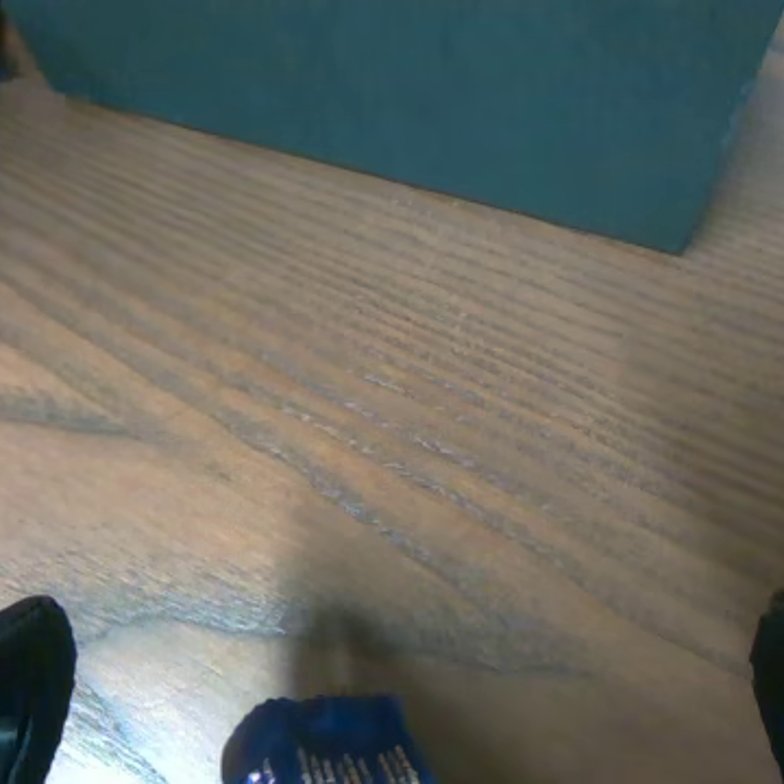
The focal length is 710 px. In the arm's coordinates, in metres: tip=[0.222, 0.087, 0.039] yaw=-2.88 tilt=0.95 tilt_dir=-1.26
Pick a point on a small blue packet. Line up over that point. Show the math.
Small blue packet: pixel (323, 739)
Spot straight below the gripper: (424, 693)
Gap right in the image: about -0.016 m
Gap up in the image: about -0.010 m
Image right, in the arm's axes = (cos(yaw), sin(yaw)) = (cos(-2.88), sin(-2.88)) = (-0.966, -0.259)
Image up, in the arm's axes = (-sin(yaw), cos(yaw)) = (0.259, -0.966)
Move = gap right * image right + gap up * image up = -0.016 * (-0.966, -0.259) + (-0.010) * (0.259, -0.966) = (0.013, 0.014) m
Goal = tip + move = (0.222, 0.087) + (0.013, 0.014) = (0.235, 0.101) m
Distance to move = sqrt(0.013^2 + 0.014^2) = 0.019 m
Already lined up (within 0.02 m)? 0.019 < 0.02, so yes
